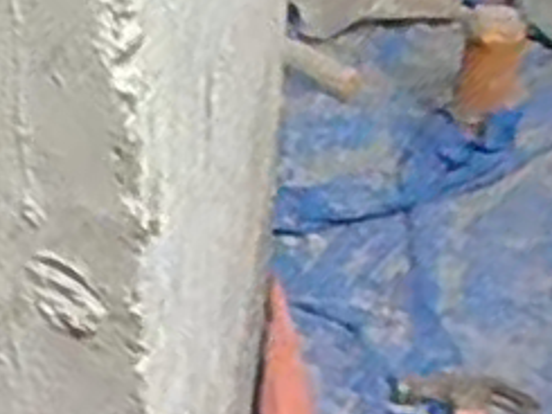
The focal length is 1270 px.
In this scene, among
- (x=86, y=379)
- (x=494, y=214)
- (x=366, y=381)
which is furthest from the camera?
(x=494, y=214)

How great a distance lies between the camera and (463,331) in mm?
1260

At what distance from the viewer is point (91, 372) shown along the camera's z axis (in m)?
0.36

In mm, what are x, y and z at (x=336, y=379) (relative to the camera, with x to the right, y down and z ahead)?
(54, 152, 1143)

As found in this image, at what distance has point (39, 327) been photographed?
35.2cm

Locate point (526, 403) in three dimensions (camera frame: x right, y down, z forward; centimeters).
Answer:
(22.9, 18.1, 119.5)

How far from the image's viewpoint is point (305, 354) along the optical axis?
1.12 metres

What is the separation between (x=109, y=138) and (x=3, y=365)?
10.0 centimetres

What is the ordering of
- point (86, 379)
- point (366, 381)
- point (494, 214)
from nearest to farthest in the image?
point (86, 379), point (366, 381), point (494, 214)

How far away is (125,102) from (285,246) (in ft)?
3.29

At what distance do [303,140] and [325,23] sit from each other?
0.836 ft

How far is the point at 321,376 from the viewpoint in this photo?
3.680 feet

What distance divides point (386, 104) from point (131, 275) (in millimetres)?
1179

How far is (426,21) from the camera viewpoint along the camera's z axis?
1.65 meters

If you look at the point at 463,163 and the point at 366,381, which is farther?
the point at 463,163

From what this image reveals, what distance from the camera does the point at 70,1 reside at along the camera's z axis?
0.27 meters

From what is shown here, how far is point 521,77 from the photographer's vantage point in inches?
55.63

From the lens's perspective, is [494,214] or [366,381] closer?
[366,381]

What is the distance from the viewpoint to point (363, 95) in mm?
1505

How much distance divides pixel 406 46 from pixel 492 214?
32.6 centimetres

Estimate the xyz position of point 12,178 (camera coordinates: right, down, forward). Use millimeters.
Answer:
(-65, -7, 313)

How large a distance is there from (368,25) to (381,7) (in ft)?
0.11
